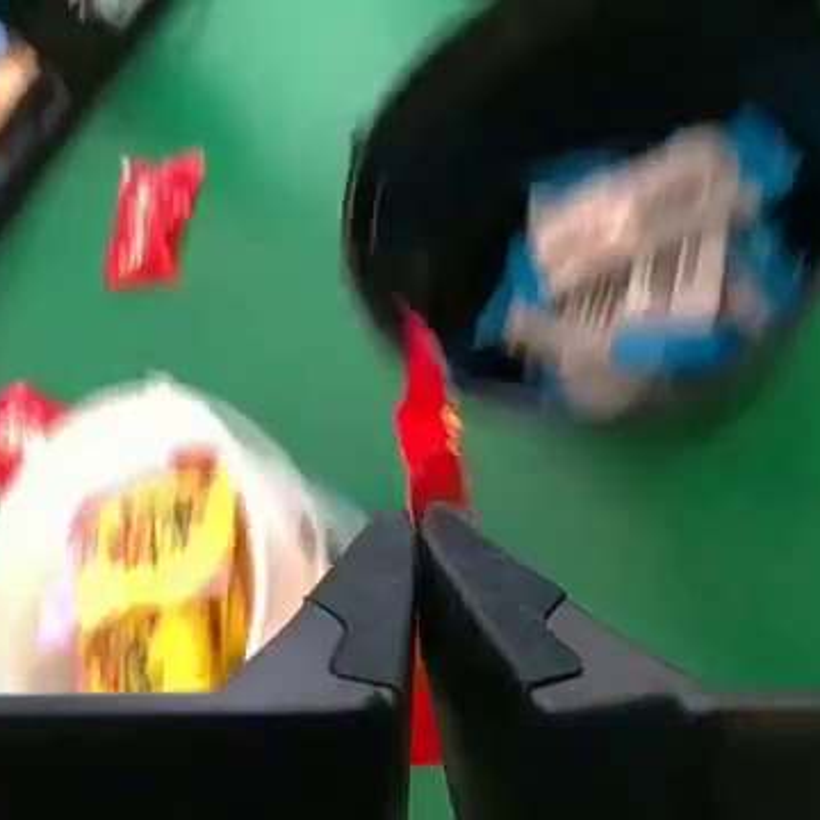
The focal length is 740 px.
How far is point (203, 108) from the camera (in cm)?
47.7
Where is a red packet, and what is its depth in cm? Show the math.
Location: (158, 185)
Opposite edges: (142, 285), (165, 160)
Size in pixels = √((165 − 142)² + (285 − 160)²) = 127 px
True size ≈ 8.4 cm
Depth = focal length × true size ÷ size in pixels = 740 × 8.4 ÷ 127 = 48.9 cm
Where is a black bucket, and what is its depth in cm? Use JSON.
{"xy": [561, 76], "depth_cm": 25.8}
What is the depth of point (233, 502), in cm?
27.0
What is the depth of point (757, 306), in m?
0.24
